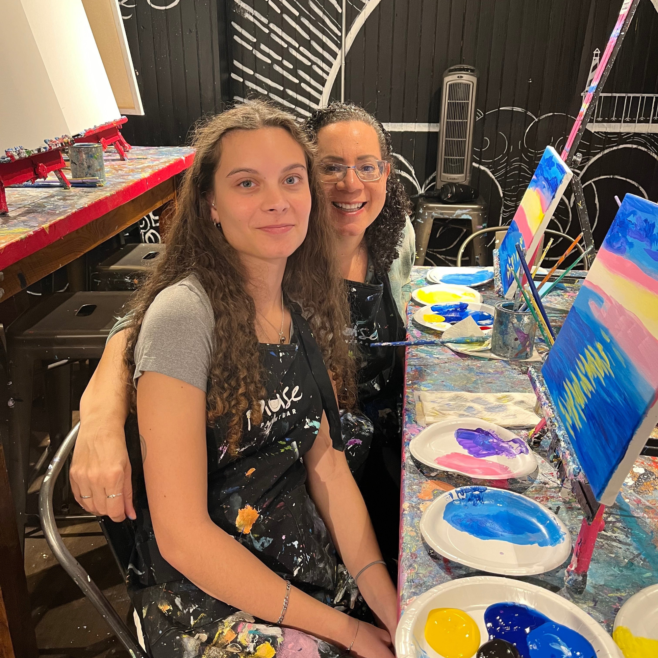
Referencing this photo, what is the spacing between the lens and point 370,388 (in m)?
1.82

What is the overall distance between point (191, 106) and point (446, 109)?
1861 mm

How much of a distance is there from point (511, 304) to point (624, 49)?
3.33m

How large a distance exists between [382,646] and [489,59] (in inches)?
161

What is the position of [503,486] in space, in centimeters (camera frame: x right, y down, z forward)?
(33, 30, 109)

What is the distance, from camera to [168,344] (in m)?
1.05

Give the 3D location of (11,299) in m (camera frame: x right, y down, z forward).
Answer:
(-1.48, -0.14, 2.70)

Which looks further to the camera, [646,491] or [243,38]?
[243,38]

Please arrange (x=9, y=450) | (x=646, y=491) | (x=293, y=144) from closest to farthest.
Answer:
(x=646, y=491) < (x=293, y=144) < (x=9, y=450)

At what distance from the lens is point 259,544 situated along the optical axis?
1.17 metres

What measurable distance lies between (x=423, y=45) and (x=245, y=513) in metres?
3.95

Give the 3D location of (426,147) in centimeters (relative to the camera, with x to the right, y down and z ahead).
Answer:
(74, -137, 439)

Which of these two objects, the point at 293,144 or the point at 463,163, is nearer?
the point at 293,144

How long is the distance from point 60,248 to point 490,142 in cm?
333

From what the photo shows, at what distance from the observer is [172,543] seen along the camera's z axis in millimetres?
1030

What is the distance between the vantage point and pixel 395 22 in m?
4.15

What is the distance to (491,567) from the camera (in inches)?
34.5

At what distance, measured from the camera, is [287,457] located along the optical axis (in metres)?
1.23

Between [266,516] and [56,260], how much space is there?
1.29m

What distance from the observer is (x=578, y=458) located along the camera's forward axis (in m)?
0.87

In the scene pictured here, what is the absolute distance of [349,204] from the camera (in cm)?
178

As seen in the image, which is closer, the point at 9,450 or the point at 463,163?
the point at 9,450

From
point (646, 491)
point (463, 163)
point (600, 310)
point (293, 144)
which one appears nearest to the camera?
point (600, 310)
